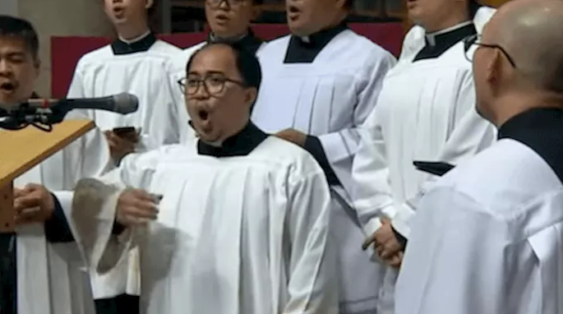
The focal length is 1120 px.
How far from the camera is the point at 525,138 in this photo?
84.2 inches

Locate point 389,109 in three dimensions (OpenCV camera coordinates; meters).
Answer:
(0.40, -0.18, 4.14)

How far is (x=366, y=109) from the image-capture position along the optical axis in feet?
15.3

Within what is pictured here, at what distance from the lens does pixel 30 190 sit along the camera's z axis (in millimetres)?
3746

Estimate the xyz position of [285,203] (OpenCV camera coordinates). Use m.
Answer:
(0.01, 0.16, 3.77)

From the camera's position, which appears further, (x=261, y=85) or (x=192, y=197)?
(x=261, y=85)

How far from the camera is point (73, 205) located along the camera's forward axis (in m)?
3.81

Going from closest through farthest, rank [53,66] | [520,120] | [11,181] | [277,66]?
[520,120]
[11,181]
[277,66]
[53,66]

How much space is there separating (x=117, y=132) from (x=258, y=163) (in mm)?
1248

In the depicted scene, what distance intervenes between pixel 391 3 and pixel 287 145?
21.4ft

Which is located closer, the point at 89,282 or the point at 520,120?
the point at 520,120

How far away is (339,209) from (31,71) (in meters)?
1.28

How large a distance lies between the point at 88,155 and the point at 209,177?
0.59 meters

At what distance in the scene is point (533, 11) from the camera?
2177 millimetres

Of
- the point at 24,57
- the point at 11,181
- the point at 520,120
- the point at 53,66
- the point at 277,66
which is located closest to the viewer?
the point at 520,120

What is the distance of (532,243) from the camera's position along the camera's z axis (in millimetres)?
2072

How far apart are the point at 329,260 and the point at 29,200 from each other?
1003mm

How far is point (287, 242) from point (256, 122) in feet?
3.66

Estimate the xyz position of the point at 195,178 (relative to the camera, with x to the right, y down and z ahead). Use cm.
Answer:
(-29, 7, 387)

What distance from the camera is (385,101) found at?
4.15 meters

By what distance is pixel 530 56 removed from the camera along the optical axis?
2163 millimetres

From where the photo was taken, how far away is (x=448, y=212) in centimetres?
208
